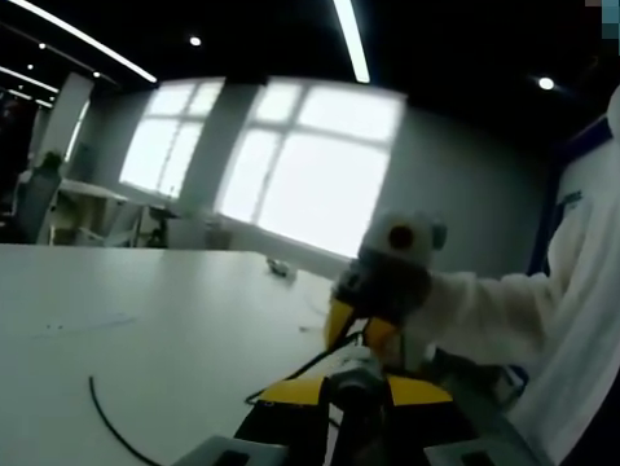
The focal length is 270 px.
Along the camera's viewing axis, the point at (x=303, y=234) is 9 ft out.
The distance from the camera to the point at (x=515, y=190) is 7 ft.
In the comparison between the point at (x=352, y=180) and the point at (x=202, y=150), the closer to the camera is the point at (x=352, y=180).
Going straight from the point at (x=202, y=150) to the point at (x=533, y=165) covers 12 ft.
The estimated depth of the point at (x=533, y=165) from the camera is 6 ft.
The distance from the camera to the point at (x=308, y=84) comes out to 9 ft.
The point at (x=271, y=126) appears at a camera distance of 9 ft.
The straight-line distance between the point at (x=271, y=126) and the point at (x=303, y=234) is 4 ft.
